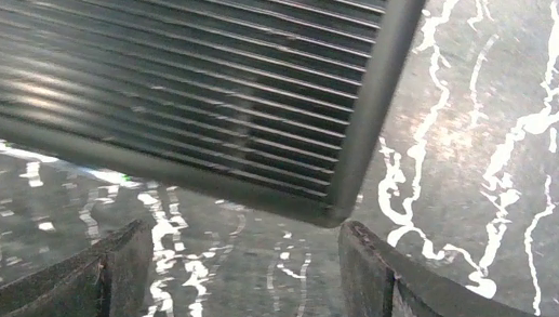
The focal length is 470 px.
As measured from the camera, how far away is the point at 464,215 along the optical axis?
247mm

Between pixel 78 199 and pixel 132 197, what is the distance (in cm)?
3.4

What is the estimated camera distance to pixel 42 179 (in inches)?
10.51

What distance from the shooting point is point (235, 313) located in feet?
0.94

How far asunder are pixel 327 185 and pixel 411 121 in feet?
0.25

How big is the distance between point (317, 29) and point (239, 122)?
43 mm

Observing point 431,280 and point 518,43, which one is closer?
point 431,280

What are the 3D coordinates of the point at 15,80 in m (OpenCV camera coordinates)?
(-0.101, -0.030, 0.177)

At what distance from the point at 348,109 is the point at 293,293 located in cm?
14.7

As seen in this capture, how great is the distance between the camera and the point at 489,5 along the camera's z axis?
210 mm

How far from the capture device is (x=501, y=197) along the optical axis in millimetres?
242

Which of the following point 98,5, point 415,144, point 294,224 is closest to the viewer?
point 98,5

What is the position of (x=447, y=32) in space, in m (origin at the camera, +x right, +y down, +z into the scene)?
(0.076, -0.057, 0.216)

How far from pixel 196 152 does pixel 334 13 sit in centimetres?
7.1

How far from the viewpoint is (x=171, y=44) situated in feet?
0.55

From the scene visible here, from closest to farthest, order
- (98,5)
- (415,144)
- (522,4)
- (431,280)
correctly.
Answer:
(431,280) < (98,5) < (522,4) < (415,144)

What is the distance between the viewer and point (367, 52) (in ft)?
0.53

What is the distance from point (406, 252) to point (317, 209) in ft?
0.32

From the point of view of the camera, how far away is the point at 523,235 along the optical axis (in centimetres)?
24.8

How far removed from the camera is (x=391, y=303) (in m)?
0.09

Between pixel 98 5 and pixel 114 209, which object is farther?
pixel 114 209

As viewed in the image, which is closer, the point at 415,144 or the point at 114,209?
the point at 415,144

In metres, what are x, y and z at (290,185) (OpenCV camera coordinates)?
(0.004, 0.011, 0.181)
